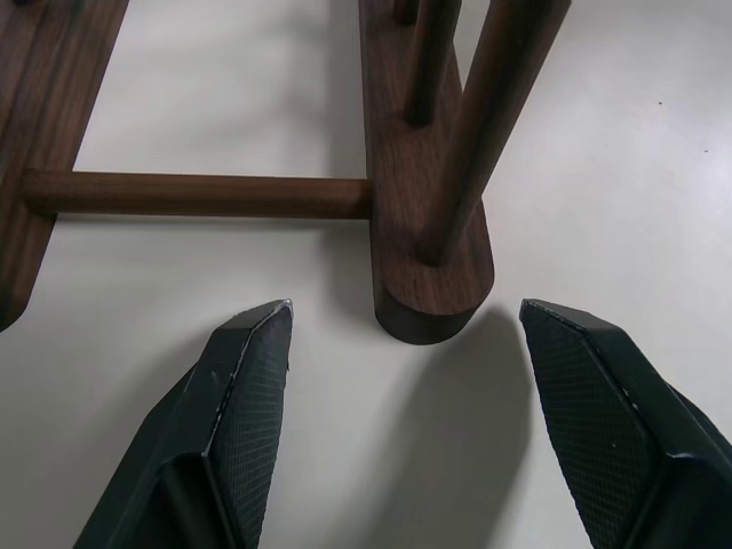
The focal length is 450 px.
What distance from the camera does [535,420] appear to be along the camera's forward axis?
0.106 m

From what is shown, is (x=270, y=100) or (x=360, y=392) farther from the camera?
(x=270, y=100)

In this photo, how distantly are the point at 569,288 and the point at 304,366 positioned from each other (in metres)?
0.074

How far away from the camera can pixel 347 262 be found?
12.0 cm

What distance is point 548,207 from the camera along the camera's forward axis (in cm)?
13.6

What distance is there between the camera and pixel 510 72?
0.061 metres

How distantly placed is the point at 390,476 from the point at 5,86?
0.140 metres

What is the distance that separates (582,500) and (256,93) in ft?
0.466

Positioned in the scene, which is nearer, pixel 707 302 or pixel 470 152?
pixel 470 152

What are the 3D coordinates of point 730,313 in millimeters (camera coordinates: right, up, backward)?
(105, -10, -128)

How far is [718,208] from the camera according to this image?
146 millimetres

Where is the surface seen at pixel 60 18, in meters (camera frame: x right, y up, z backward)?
(-0.093, 0.079, -0.134)

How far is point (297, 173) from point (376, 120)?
0.090ft

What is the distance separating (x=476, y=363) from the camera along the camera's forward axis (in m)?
0.111

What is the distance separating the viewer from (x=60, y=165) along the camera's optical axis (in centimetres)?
12.5

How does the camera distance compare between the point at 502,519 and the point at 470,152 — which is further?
the point at 502,519

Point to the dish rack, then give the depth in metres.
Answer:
(430,256), 0.099 metres

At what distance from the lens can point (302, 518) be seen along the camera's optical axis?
9.2 centimetres
